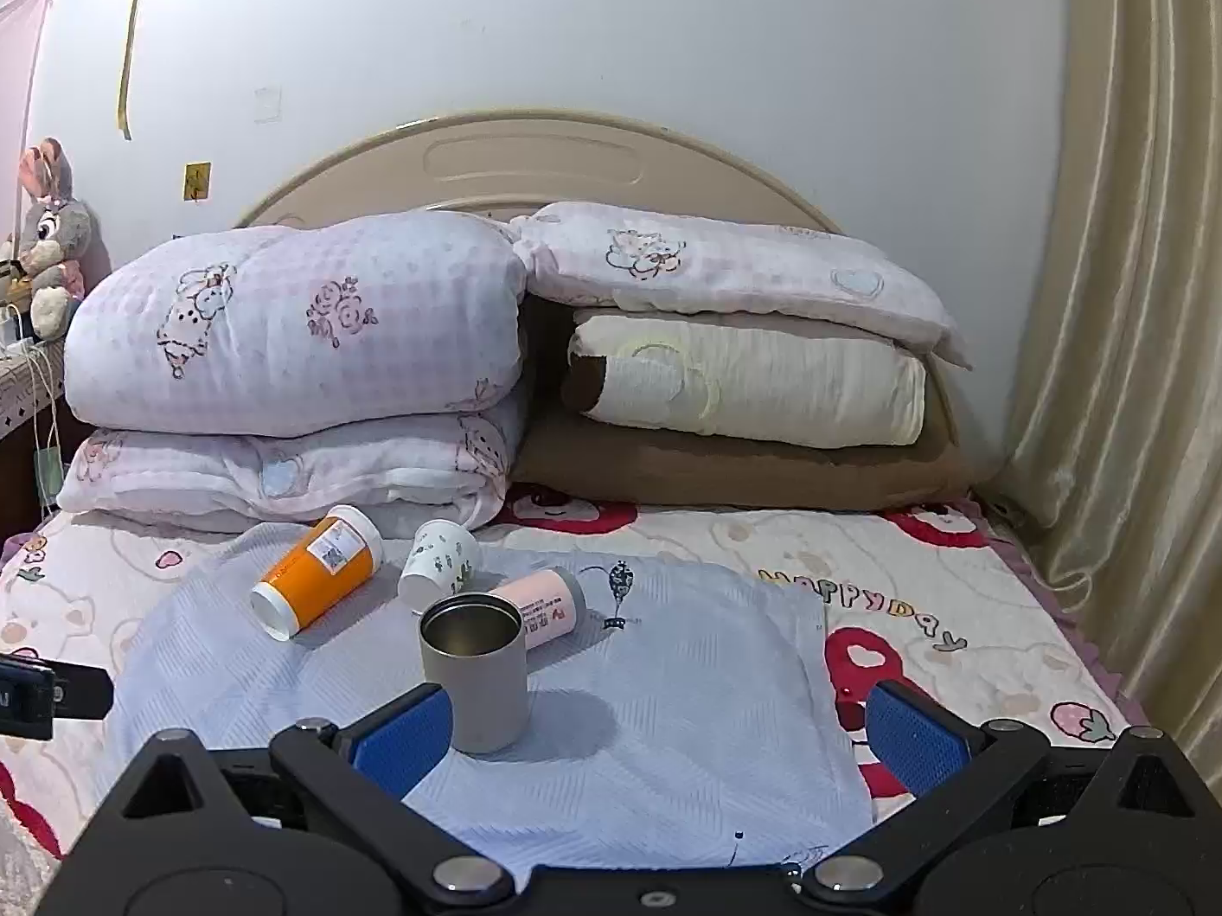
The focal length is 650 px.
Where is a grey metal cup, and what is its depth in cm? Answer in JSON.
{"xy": [470, 635], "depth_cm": 46.9}
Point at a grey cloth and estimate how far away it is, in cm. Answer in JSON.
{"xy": [687, 736], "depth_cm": 50.8}
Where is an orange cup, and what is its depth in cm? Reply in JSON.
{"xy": [341, 553], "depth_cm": 57.9}
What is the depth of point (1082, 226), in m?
0.98
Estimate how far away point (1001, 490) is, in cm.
132.7
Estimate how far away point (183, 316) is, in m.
0.58
